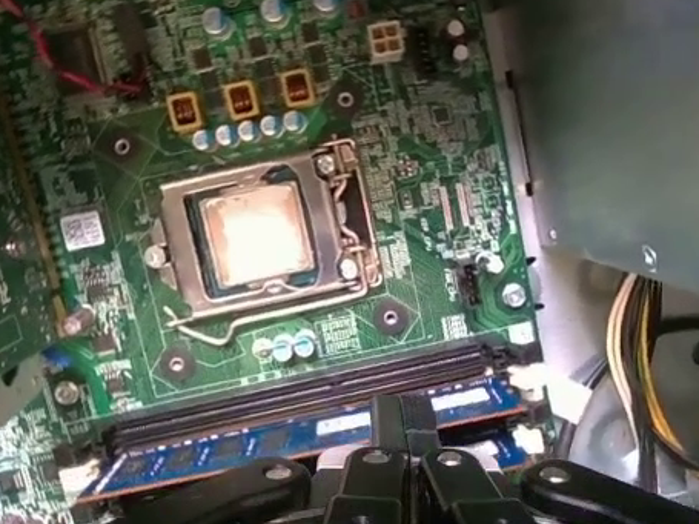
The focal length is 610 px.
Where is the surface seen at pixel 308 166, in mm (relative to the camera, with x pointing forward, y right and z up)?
(197, -13, 31)

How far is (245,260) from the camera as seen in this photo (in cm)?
20.1

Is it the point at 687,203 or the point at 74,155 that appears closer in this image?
the point at 687,203

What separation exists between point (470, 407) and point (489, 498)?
0.266 ft

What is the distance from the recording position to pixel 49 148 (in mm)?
198

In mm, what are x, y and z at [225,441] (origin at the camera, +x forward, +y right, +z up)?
(193, -39, -57)

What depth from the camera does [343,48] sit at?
19.8cm

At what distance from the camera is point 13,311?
6.72 inches

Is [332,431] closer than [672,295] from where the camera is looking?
Yes

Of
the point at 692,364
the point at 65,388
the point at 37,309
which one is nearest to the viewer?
the point at 37,309

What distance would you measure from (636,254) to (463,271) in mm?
62

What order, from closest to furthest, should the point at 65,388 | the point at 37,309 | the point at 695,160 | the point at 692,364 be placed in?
the point at 695,160 < the point at 37,309 < the point at 65,388 < the point at 692,364

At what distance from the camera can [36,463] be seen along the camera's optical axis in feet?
0.695

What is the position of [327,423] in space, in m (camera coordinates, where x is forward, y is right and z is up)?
(0.195, -0.007, -0.052)

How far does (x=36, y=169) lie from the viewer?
0.652 feet

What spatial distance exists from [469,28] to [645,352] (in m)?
0.129

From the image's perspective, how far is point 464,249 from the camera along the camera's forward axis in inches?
8.21

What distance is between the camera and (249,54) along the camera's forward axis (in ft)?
0.645

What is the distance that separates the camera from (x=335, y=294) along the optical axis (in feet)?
0.676

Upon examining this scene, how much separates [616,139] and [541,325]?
9.2 cm

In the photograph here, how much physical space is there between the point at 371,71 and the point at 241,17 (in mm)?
45

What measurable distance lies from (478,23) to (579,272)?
9.5 cm
